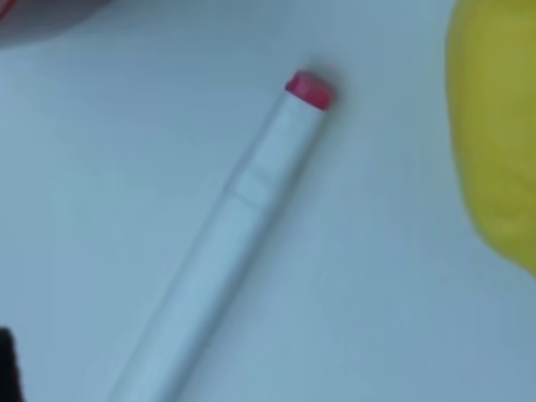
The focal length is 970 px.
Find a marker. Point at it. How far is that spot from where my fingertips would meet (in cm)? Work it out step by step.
Where the fingertips would meet: pixel (397, 370), depth ~ 12.0 cm
Marker: pixel (188, 317), depth ~ 28.4 cm
Ahead = object depth - fingertip depth = 28.4 - 12.0 = 16.4 cm
Right of the fingertips ~ -5.5 cm
Down from the fingertips ~ 2.7 cm
Total distance = sqrt(ahead**2 + right**2 + down**2) = sqrt(16.4**2 + (-5.5)**2 + 2.7**2) = 17.5 cm
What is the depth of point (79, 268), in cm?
29.1
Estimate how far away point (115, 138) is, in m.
0.28
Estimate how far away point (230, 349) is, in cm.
29.3
